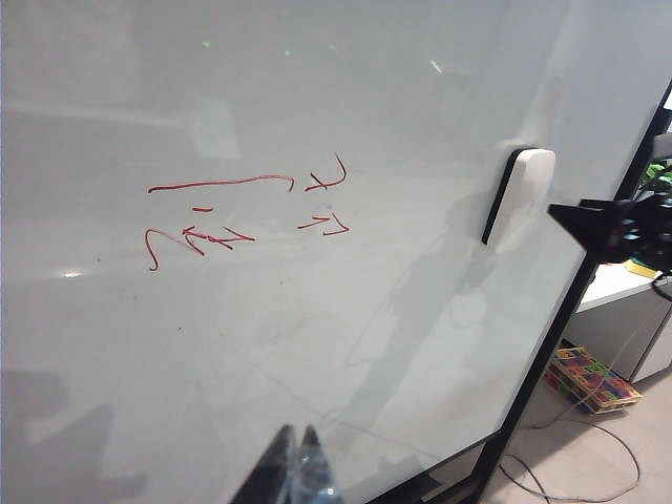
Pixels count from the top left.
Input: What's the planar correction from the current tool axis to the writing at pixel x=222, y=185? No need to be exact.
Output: The gripper should go 8 centimetres to the left and 5 centimetres down.
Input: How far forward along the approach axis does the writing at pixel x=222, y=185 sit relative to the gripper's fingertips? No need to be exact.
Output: 26 centimetres ahead.
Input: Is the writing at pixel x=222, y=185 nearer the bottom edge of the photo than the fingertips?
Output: No.
